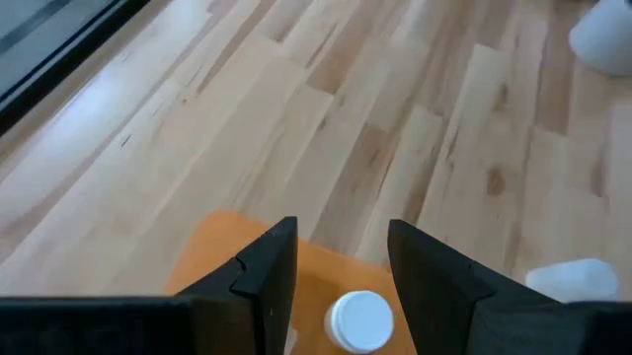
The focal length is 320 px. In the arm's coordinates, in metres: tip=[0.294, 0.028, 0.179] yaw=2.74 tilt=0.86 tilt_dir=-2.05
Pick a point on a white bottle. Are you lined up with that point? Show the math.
White bottle: pixel (580, 280)
Going straight down, the gripper lands at: (313, 308)
Error right in the picture: about 0.200 m
Error up in the picture: about 0.013 m
Picture right, in the arm's axes = (cos(yaw), sin(yaw)) = (cos(2.74), sin(2.74)) = (-0.920, 0.391)
Picture up, in the arm's axes = (-sin(yaw), cos(yaw)) = (-0.391, -0.920)
Move = error right * picture right + error up * picture up = 0.200 * (-0.920, 0.391) + 0.013 * (-0.391, -0.920) = (-0.189, 0.066) m
Target = tip + move = (0.294, 0.028) + (-0.189, 0.066) = (0.105, 0.094) m
Distance to move = sqrt((-0.189)^2 + 0.066^2) = 0.200 m
Lined up (within 0.02 m)? 0.200 >= 0.02, so no
